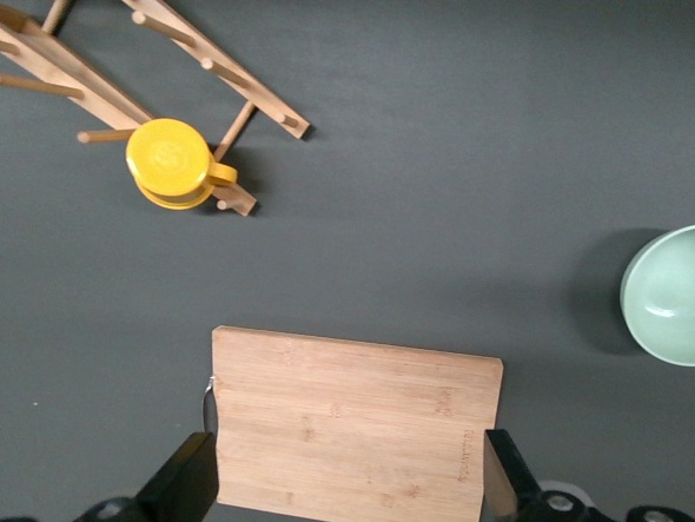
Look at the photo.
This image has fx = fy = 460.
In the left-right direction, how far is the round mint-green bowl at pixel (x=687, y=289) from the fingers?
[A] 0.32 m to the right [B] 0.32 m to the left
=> A
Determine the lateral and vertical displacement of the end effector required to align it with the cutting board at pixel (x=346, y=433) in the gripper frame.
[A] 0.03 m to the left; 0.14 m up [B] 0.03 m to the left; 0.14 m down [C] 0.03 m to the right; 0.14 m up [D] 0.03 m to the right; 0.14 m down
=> B
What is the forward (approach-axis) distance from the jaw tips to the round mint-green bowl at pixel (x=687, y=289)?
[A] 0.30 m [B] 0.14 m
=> A
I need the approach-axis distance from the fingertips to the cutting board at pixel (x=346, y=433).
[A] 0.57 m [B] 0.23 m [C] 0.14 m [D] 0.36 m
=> D
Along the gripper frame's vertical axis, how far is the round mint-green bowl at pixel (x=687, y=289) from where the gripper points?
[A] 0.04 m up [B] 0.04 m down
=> A
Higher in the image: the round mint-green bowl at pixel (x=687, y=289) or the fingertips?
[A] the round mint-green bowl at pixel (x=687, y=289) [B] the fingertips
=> A
